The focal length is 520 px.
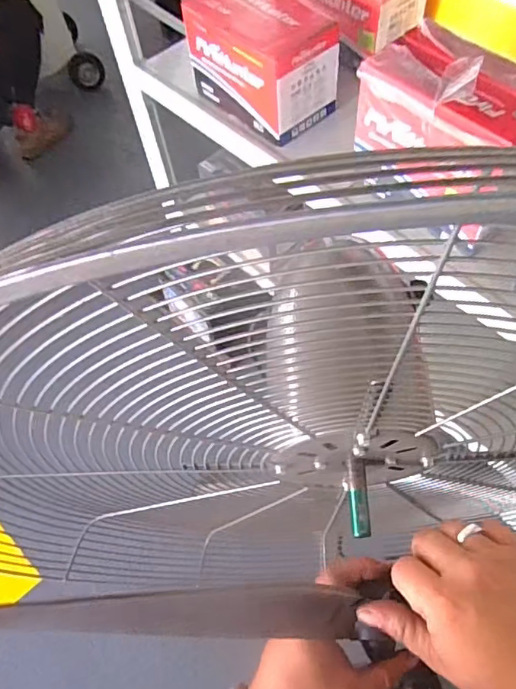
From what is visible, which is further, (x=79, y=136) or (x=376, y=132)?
(x=79, y=136)

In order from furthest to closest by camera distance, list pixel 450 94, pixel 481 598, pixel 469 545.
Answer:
1. pixel 450 94
2. pixel 469 545
3. pixel 481 598

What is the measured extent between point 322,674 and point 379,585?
0.234ft

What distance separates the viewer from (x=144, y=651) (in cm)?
127.2

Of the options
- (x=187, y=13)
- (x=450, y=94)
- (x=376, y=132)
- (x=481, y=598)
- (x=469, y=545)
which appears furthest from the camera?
(x=187, y=13)

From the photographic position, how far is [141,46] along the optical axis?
1.39 m

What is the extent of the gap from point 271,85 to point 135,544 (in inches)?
35.75

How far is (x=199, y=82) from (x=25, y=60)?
3.955 feet

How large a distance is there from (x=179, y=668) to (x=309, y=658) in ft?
3.63

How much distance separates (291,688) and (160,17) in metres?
1.44

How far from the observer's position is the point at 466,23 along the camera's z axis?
133.3 centimetres

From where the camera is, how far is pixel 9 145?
7.336ft

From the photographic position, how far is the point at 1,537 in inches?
19.17

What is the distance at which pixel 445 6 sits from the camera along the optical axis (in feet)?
4.45

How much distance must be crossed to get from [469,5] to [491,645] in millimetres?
1466

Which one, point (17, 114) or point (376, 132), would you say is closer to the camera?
point (376, 132)

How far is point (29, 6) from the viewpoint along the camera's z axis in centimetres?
217.7

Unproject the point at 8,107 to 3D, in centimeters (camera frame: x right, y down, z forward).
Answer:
(-91.4, -85.7, 218.2)

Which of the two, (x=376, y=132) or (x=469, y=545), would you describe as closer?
(x=469, y=545)

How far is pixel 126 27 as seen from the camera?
4.379 ft

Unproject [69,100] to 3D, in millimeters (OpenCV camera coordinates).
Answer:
(-749, -967, 2362)

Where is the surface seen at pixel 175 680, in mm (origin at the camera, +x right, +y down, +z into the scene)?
(-204, 840, 1227)

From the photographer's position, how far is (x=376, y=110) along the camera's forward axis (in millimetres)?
967
